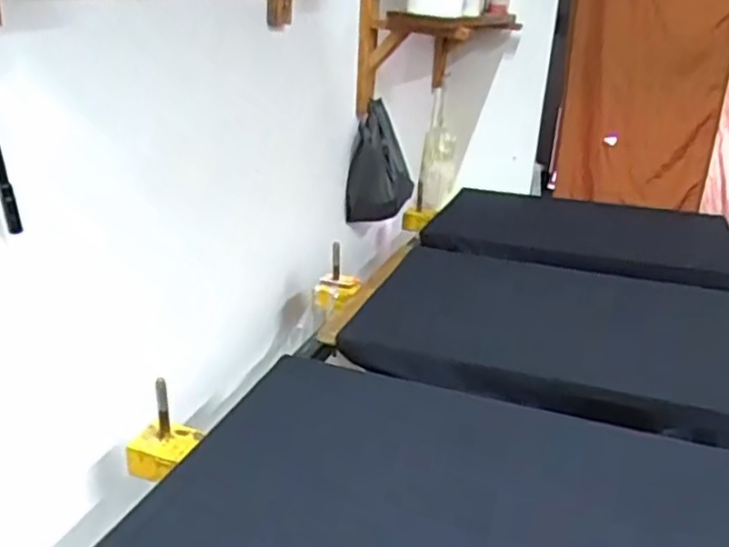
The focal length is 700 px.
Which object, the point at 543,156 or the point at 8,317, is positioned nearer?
the point at 8,317

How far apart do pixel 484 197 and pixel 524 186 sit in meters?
0.695

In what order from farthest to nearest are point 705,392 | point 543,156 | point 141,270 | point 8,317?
point 543,156 > point 705,392 > point 141,270 > point 8,317

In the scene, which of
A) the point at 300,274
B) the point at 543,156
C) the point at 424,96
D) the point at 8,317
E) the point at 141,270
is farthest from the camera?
the point at 543,156

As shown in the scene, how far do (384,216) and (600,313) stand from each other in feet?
1.618

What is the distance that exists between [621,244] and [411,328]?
0.452 m

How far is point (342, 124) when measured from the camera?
4.578 ft

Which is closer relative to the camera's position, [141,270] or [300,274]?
[141,270]

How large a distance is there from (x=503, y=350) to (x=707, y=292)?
1.465 ft

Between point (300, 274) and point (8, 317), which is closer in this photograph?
point (8, 317)

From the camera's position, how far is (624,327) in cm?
135.9

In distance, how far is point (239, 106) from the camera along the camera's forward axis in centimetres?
105.3

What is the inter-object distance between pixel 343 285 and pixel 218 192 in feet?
0.844

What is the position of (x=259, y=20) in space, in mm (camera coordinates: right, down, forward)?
(-155, -373, 1038)

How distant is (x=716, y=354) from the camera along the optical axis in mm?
1358

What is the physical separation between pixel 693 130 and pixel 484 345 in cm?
90.8

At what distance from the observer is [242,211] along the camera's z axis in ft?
3.833

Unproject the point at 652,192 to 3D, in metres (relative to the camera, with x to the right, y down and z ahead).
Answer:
(0.817, -0.231, 1.998)

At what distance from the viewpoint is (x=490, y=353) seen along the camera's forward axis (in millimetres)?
1542

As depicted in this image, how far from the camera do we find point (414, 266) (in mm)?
1385

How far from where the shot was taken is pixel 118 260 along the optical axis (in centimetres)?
112.1

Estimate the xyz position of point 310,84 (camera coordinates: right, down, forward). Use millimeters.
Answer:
(-94, -328, 1224)

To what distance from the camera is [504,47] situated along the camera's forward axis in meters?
1.781
